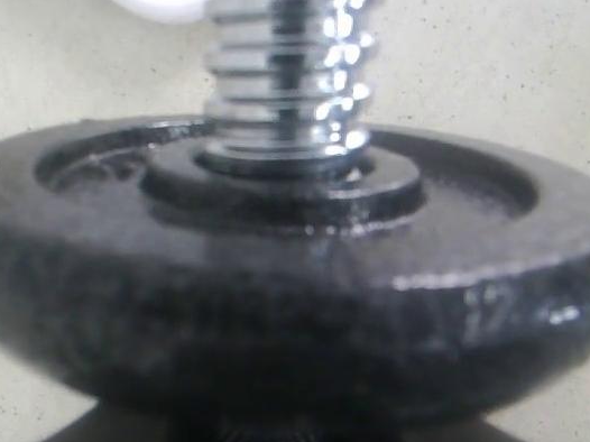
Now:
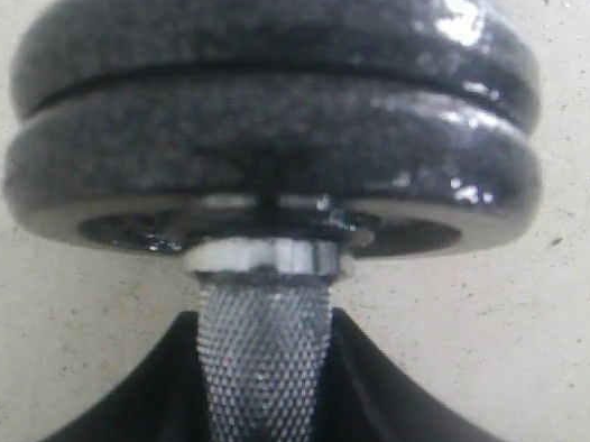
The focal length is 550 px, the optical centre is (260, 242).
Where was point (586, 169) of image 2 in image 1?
[425, 97]
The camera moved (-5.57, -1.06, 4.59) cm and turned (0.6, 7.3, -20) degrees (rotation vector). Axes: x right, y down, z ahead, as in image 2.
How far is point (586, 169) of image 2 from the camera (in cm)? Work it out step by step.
In image 1: (425, 97)
Lens distortion: small
Without the rotation = (425, 97) rotated by (-0.6, -7.3, 20) degrees = (389, 159)
Shift in x = 389 - 586 = -197 px
Pixels from centre = 389 - 260 = 129 px
Depth = (focal length × move right - pixels from centre × move ahead) / shift = (550 × (-5.57) - 129 × 4.59) / (-197) = (-3063.5 - 592.11) / (-197) = -3655.61 / (-197) = 18.6 cm
